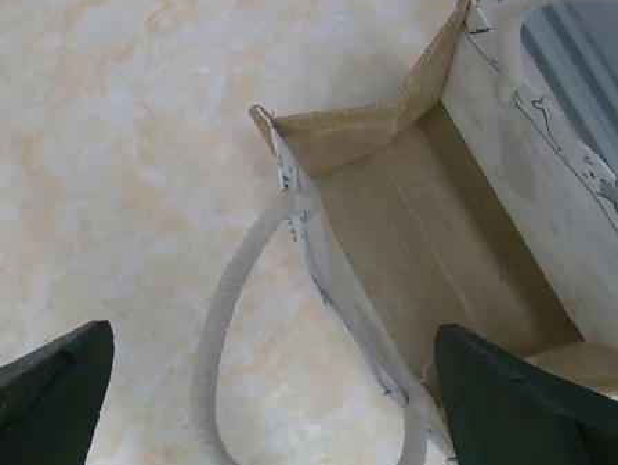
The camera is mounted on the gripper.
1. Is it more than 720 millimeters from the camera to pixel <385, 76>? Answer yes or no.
no
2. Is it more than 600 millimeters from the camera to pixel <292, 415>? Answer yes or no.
no
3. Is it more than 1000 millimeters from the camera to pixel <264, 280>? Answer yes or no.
no
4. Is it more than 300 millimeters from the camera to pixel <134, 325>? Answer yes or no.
yes
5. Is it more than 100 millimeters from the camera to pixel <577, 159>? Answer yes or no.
yes
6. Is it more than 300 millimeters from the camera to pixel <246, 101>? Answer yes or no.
yes
